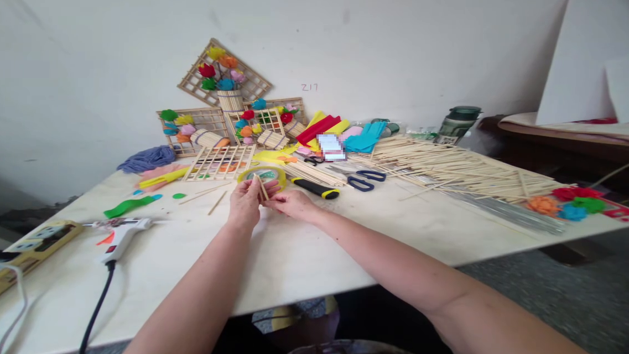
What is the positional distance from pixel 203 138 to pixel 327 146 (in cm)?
44.7

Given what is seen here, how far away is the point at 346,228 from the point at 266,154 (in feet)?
1.52

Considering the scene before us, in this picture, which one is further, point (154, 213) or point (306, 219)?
point (154, 213)

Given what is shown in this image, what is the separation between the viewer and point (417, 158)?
52.1 centimetres

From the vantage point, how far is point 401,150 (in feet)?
1.88

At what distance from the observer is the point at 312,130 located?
643mm

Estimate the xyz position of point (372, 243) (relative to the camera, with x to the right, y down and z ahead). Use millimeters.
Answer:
(82, 126, 263)

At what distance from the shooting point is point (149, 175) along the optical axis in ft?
1.62

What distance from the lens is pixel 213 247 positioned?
0.25 meters

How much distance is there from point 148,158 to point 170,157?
0.230 feet

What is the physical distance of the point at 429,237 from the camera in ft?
1.10

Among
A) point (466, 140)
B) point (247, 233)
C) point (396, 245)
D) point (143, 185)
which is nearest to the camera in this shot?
point (396, 245)

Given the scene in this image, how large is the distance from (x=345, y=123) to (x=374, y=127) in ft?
0.40

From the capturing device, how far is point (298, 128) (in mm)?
674

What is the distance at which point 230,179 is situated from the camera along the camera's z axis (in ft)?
1.60

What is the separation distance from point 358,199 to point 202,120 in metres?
0.66

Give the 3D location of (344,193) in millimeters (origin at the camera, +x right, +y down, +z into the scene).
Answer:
(72, 53, 437)

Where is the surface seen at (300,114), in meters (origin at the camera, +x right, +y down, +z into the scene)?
(-0.059, -0.343, 0.692)

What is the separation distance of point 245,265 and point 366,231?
19.9 centimetres

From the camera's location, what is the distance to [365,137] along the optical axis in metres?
0.66

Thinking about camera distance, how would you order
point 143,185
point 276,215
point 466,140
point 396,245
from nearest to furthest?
point 396,245 → point 276,215 → point 143,185 → point 466,140

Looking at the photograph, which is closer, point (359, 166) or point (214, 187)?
point (214, 187)

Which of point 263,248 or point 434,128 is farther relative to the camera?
point 434,128
